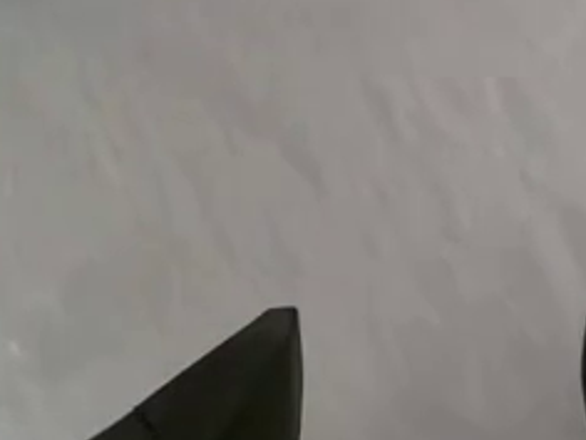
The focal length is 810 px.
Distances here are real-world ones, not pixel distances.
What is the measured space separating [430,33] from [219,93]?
59 millimetres

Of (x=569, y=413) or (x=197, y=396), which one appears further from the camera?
(x=569, y=413)

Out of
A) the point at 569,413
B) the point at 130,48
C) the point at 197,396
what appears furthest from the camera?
the point at 130,48

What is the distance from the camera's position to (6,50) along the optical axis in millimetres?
258

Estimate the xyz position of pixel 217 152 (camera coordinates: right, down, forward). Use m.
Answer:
(-0.019, -0.017, 0.214)

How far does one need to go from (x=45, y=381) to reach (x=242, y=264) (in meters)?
0.07

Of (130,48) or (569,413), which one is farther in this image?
(130,48)

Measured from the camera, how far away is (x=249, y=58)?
21.4 cm

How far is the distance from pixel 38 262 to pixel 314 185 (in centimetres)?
8.8

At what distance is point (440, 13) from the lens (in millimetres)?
190

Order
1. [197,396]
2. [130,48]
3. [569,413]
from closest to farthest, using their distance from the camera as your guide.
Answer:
[197,396] < [569,413] < [130,48]

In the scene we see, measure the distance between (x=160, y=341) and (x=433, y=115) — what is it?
9.0 cm

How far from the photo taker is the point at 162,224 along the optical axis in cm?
21.8

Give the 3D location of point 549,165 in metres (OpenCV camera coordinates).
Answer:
(0.056, -0.012, 0.171)

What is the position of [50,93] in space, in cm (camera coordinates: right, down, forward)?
(-7.1, -3.7, 24.6)

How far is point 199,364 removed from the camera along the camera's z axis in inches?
3.45

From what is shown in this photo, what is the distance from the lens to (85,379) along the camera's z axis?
22.1 centimetres

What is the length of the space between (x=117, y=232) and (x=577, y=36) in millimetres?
128

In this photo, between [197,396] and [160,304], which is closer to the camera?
[197,396]

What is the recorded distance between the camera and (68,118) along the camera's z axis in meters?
0.24

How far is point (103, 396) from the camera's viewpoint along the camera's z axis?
217 mm

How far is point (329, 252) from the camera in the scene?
19.3 cm

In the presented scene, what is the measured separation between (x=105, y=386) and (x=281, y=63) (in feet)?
0.31
